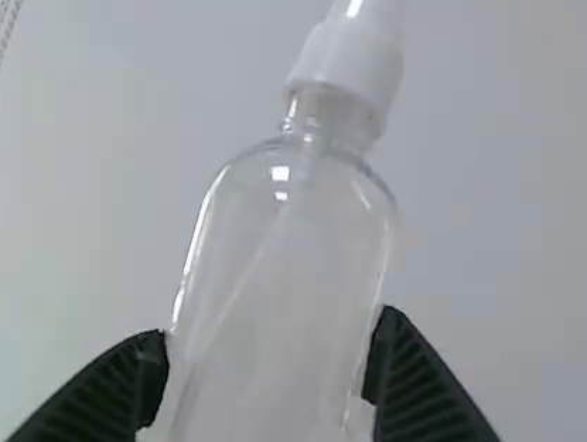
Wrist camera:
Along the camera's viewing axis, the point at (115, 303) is 696 mm out.
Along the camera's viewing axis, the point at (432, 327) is 602 mm out.
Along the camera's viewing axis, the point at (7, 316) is 717 mm out.
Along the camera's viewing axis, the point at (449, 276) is 610 mm out.
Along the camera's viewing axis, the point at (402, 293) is 615 mm out.
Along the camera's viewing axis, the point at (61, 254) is 721 mm out.
